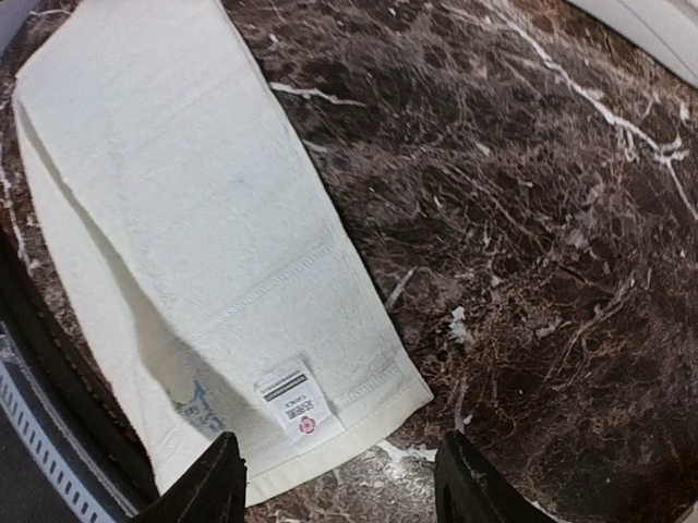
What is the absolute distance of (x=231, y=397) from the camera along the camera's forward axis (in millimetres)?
192

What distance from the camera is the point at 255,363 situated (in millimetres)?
192

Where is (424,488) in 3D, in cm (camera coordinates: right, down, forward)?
(4.5, 11.8, 16.7)

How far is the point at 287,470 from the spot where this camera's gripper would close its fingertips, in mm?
110

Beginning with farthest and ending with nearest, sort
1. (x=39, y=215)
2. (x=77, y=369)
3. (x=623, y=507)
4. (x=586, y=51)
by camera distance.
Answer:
(x=39, y=215), (x=77, y=369), (x=586, y=51), (x=623, y=507)

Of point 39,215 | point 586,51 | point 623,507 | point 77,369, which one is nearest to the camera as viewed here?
point 623,507

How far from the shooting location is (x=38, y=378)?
0.22 m

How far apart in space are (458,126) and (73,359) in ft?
0.97

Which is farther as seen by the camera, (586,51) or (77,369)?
(77,369)

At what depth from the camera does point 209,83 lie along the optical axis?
0.22 metres

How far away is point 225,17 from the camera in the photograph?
0.759 ft

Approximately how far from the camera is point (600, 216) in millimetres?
168

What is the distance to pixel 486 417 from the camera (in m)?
0.17

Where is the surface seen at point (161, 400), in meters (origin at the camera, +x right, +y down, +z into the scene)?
(-0.107, 0.084, 0.199)

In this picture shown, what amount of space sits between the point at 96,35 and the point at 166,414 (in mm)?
347

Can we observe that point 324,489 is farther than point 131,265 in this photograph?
No

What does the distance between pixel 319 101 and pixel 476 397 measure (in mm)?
184

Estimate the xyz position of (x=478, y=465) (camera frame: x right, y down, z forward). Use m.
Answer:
(0.031, 0.046, 0.072)

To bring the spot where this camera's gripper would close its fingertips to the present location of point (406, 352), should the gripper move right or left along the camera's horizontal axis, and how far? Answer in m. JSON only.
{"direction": "right", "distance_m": 0.033}

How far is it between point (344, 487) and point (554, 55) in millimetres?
284

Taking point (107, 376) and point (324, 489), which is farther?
point (107, 376)

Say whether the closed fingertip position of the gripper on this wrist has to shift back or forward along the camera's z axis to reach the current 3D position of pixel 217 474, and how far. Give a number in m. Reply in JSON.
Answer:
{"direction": "back", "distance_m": 0.020}

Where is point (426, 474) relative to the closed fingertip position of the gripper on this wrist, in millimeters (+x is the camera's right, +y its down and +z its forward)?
(45, 58, 74)

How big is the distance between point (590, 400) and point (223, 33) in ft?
1.09

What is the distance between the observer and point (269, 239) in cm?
19.9

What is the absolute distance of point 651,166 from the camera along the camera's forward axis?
16.4 centimetres

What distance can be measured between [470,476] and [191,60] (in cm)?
28.6
